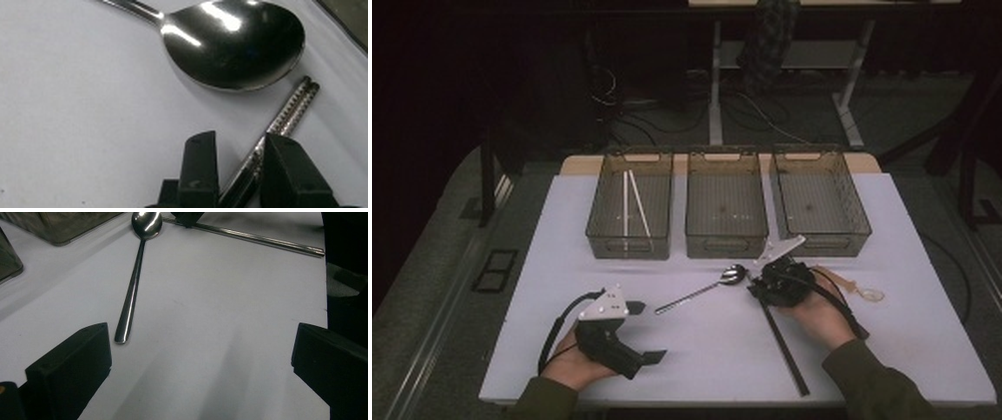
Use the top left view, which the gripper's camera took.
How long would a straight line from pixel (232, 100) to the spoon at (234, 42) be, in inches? Approx. 1.2 inches.
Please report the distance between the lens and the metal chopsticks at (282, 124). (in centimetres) Approx. 11.7 centimetres.
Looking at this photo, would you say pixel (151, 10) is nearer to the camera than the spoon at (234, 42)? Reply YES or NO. NO.
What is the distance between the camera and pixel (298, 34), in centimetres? Approx. 9.1 centimetres.
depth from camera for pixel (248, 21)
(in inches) Approx. 3.7 inches.
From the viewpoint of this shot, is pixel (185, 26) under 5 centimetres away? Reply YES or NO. NO.
